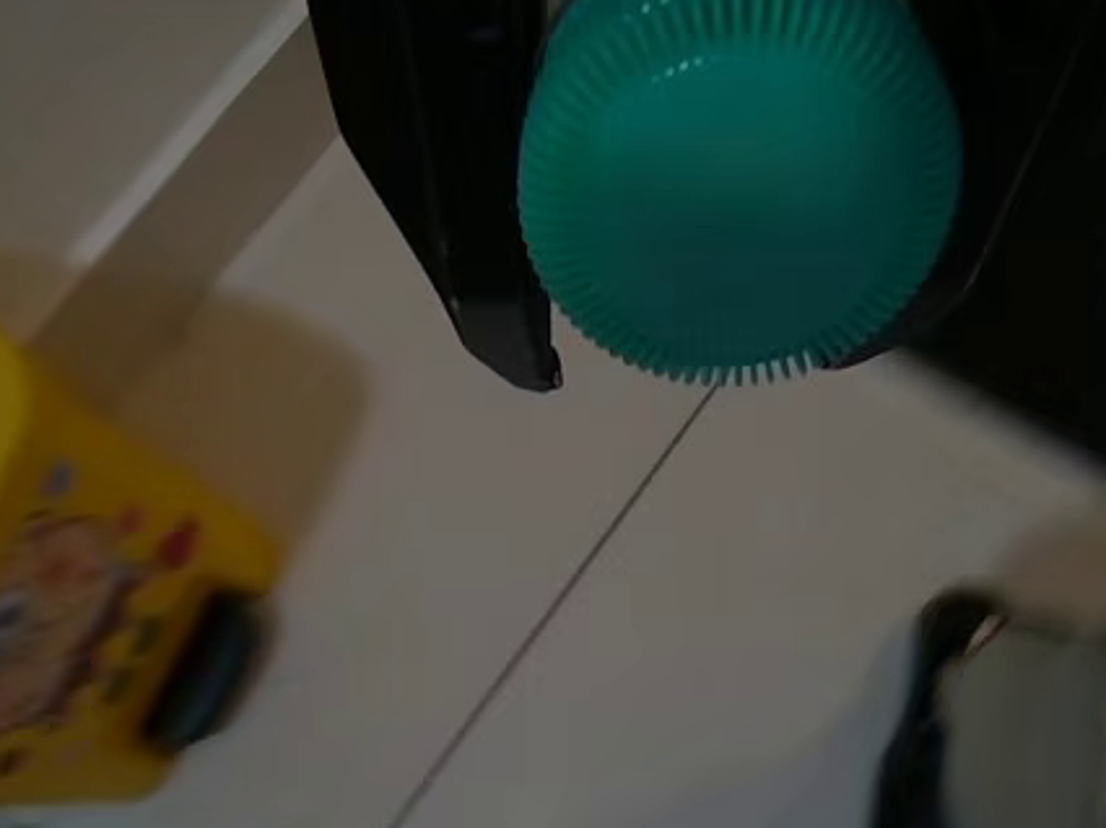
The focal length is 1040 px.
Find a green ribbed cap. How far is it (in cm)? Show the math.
Location: (738, 138)
Endpoints: (536, 87), (950, 215)
Apparent span = √((950 − 536)² + (215 − 87)²) = 433 px
Actual span ≈ 2.9 cm
Distance from the camera = focal length × actual span / apparent span = 1040 × 2.9 / 433 = 7.0 cm
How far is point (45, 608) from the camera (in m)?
0.394
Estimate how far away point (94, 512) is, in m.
0.401
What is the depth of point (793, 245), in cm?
6.9
